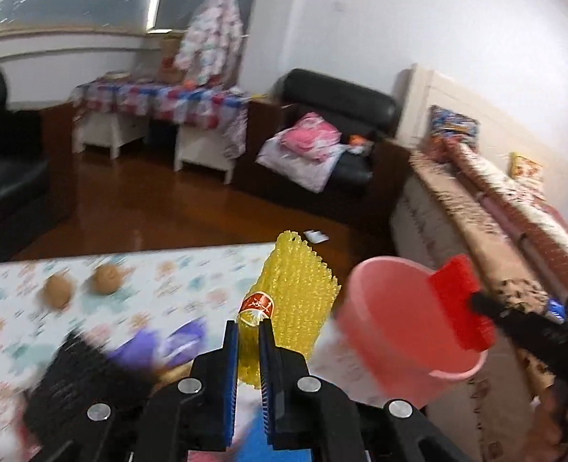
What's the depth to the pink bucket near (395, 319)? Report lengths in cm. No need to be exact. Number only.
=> 47
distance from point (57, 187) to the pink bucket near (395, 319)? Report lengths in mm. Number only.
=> 1275
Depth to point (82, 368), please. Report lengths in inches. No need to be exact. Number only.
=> 6
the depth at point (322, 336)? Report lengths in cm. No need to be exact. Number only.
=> 31
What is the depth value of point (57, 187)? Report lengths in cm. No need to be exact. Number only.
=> 95
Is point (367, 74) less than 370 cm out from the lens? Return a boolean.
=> true
